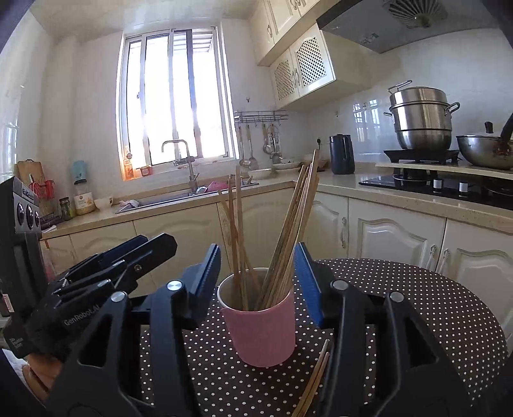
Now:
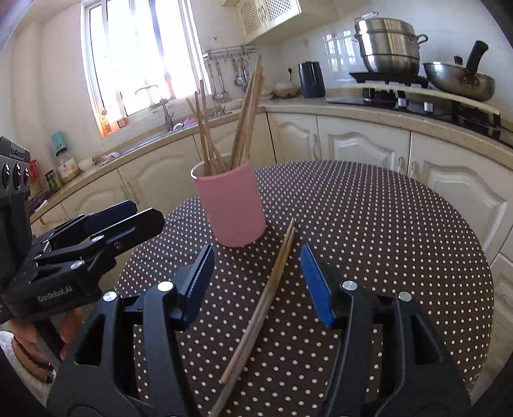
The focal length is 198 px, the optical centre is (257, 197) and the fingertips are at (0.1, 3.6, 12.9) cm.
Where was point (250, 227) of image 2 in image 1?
[278, 349]
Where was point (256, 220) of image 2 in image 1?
[286, 341]
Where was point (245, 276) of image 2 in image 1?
[269, 402]
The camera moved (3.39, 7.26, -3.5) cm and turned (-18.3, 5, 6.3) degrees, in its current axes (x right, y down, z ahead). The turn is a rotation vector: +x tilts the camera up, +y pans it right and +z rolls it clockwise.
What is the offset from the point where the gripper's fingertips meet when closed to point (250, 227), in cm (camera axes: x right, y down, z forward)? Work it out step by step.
In image 1: (278, 349)
Lens distortion: too large to triangulate
Depth by eye ≈ 25.7 cm
Right of the camera = (x − centre x) × depth / focal length = (250 − 257) × 25.7 / 198 = -0.9 cm
Down from the camera = (y − centre y) × depth / focal length = (227 − 197) × 25.7 / 198 = 3.9 cm
Offset = (right, down, depth) − fingertips = (-0.9, 3.9, 25.7) − (0.1, 3.6, 12.9) = (-1.0, 0.3, 12.8) cm
Between the fingers? no
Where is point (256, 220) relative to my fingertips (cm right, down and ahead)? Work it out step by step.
In image 1: (286, 341)
Lens distortion: too large to triangulate
Depth by eye ≈ 25.9 cm
Right of the camera = (x − centre x) × depth / focal length = (256 − 257) × 25.9 / 198 = -0.1 cm
Down from the camera = (y − centre y) × depth / focal length = (220 − 197) × 25.9 / 198 = 3.0 cm
Offset = (right, down, depth) − fingertips = (-0.1, 3.0, 25.9) − (0.1, 3.6, 12.9) = (-0.2, -0.6, 13.0) cm
Between the fingers? no
